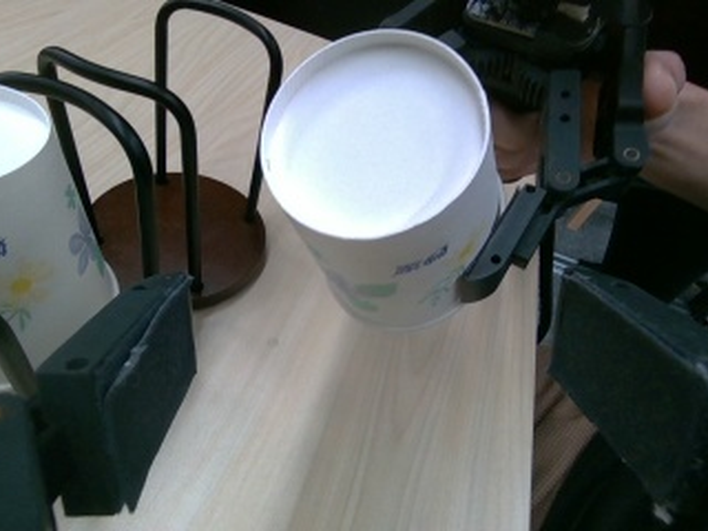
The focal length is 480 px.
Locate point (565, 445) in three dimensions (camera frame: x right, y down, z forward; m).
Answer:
(0.137, 0.117, 0.318)

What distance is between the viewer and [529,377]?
292 millimetres

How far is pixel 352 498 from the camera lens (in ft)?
0.71

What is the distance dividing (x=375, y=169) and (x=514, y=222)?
0.200ft

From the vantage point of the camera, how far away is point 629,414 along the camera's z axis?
0.08 m

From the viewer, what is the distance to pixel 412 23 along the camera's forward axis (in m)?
0.19

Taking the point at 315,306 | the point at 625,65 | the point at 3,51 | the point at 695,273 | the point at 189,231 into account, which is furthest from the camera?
the point at 695,273

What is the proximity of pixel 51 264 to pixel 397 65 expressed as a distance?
116mm

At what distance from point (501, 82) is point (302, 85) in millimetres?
107

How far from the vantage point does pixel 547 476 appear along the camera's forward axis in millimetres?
304

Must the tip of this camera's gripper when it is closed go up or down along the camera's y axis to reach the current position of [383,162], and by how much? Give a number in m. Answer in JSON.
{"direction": "up", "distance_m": 0.030}

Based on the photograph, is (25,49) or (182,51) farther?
(182,51)

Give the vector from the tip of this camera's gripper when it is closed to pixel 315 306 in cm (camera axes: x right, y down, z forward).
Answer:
(-2.7, 1.8, 17.2)

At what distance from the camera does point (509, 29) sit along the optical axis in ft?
0.58

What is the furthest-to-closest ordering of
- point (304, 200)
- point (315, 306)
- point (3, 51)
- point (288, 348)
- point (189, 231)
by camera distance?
1. point (3, 51)
2. point (315, 306)
3. point (288, 348)
4. point (189, 231)
5. point (304, 200)

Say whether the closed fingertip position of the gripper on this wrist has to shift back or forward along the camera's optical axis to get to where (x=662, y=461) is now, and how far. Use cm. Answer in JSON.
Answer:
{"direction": "back", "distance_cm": 4.3}

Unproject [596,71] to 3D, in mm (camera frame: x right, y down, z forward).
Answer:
(89, -71, 180)

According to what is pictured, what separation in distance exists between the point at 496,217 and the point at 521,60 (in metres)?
0.07

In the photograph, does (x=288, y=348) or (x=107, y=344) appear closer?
(x=107, y=344)

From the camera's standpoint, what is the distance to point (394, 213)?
0.11 metres

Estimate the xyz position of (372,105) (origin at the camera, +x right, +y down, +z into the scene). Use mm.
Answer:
(4, -38, 114)

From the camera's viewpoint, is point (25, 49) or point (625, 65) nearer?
point (625, 65)

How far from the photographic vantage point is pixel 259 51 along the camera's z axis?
1.579ft

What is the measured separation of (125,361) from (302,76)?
81 mm

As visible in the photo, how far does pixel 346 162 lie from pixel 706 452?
0.274ft

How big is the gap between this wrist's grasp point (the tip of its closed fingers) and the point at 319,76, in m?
0.06

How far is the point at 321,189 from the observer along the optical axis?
11.2 centimetres
